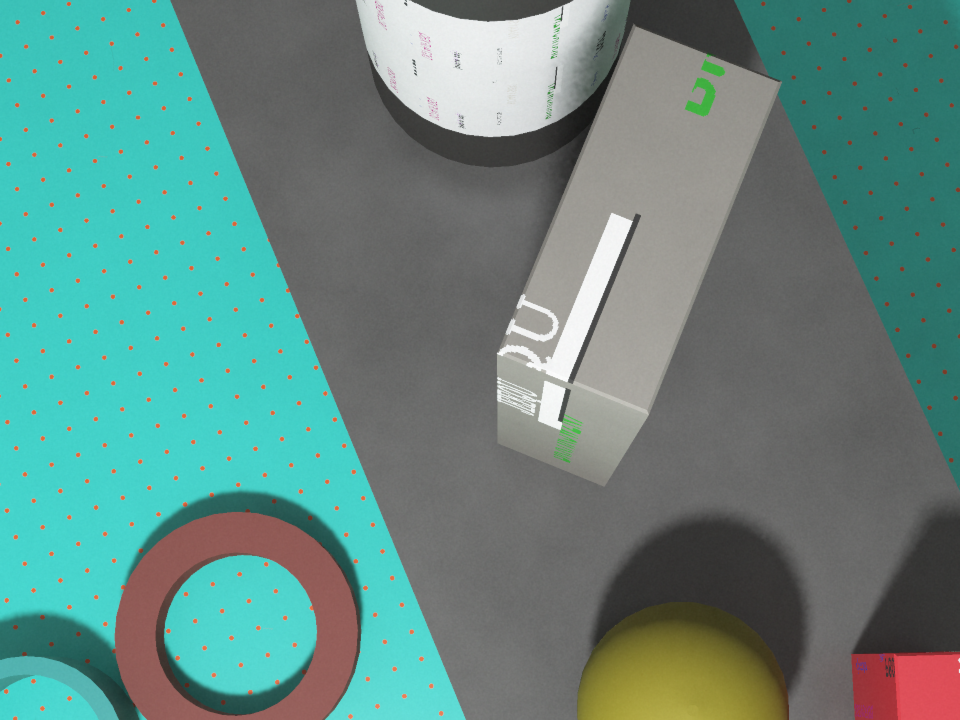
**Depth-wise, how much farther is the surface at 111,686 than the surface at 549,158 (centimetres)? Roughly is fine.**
About 23 centimeters.

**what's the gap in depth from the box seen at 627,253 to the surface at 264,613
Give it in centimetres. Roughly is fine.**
About 46 centimeters.

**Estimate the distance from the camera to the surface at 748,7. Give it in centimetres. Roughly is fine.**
About 97 centimeters.

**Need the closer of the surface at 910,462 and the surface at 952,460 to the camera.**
The surface at 910,462.

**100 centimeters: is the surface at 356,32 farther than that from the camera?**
No.

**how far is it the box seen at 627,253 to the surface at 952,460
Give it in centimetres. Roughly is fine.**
About 52 centimeters.

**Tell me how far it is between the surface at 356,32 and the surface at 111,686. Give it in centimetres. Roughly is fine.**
About 37 centimeters.

